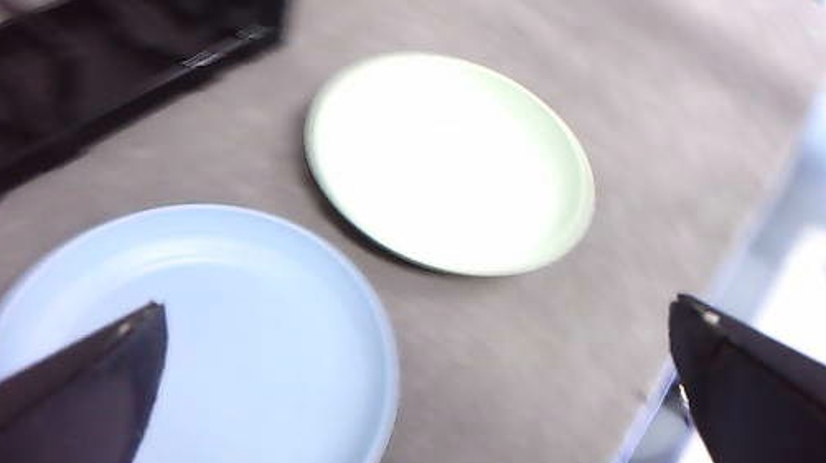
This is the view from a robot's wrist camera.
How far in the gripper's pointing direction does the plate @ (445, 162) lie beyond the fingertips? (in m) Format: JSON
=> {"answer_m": 0.396}
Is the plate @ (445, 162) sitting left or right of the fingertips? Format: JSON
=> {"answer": "right"}
